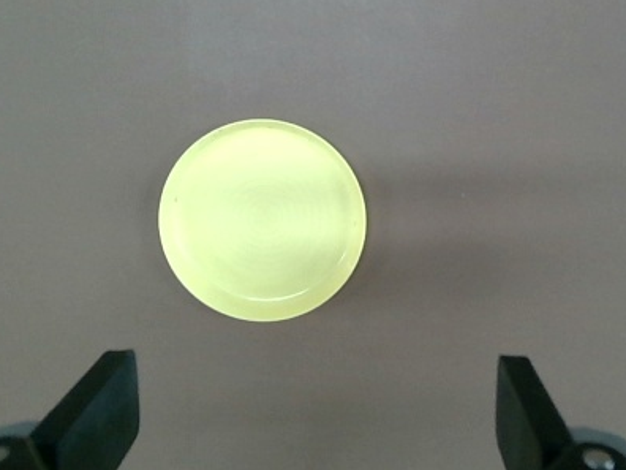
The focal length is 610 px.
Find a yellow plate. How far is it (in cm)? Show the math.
Location: (261, 209)
Opposite edges: (158, 220), (364, 220)
Size in pixels = 364 - 158 = 206 px
True size ≈ 18.5 cm
Depth = focal length × true size / size in pixels = 610 × 18.5 / 206 = 54.8 cm
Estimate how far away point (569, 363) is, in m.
0.588
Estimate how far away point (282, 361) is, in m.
0.581
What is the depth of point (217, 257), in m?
0.565
